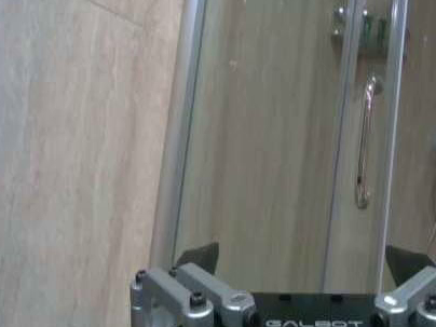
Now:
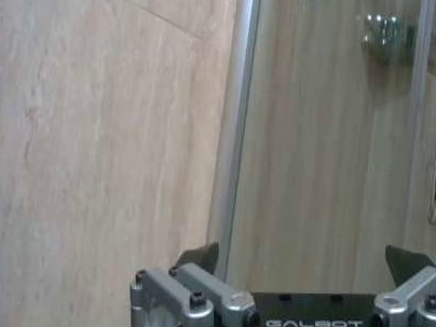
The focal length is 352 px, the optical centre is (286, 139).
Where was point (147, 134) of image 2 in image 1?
[82, 120]
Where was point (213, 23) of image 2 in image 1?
[157, 11]
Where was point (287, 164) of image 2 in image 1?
[231, 152]
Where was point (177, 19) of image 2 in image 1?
[115, 7]
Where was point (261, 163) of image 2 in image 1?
[207, 151]
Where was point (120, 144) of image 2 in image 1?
[51, 129]
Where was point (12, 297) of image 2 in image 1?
out of view
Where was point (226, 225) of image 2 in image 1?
[173, 213]
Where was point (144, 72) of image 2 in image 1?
[77, 58]
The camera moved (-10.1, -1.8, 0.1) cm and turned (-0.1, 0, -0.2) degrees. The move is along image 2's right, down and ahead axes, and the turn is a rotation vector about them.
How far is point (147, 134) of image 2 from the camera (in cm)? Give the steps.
In image 1: (82, 120)
Lens distortion: small
Corrected for the turn = (82, 120) rotated by (0.1, 0, 0.2) degrees = (82, 119)
Shift in x = 82 - 147 = -65 px
Pixels from centre = 82 - 286 = -204 px
Depth = (focal length * move right - pixels from centre * move ahead) / shift = (352 * (-10.1) - (-204) * 0.1) / (-65) = (-3555.2 - (-20.4)) / (-65) = -3534.8 / (-65) = 54.4 cm
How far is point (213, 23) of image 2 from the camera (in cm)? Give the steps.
In image 1: (157, 11)
Lens distortion: small, but non-square pixels can throw off triangulation
Depth by eye ~ 63.7 cm
